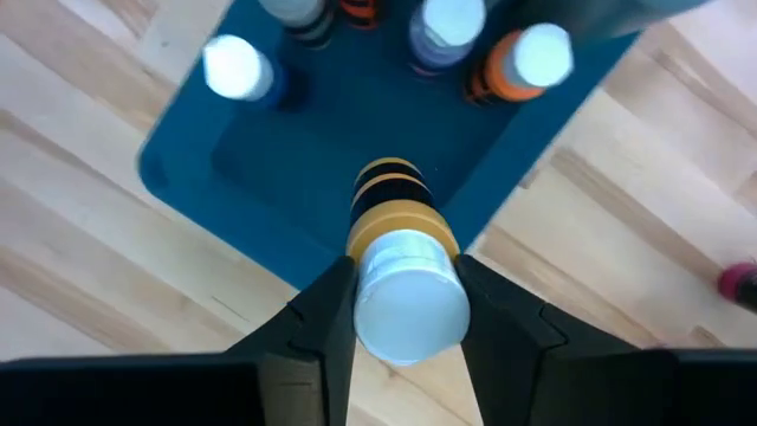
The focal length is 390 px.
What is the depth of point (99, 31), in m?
0.27
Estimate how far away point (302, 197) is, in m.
0.29
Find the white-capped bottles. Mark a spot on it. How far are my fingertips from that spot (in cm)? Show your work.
Where the fingertips would meet: pixel (414, 275), depth ≈ 10.9 cm
White-capped bottles: pixel (231, 68), depth ≈ 17.3 cm
Forward = object depth − fingertip depth = 17.3 − 10.9 = 6.4 cm
Right of the fingertips ≈ -7.6 cm
Down from the fingertips ≈ -8.2 cm
Straight-line distance = √(forward² + right² + down²) = √(6.4² + (-7.6)² + (-8.2)²) = 12.9 cm
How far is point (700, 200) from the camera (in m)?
0.29
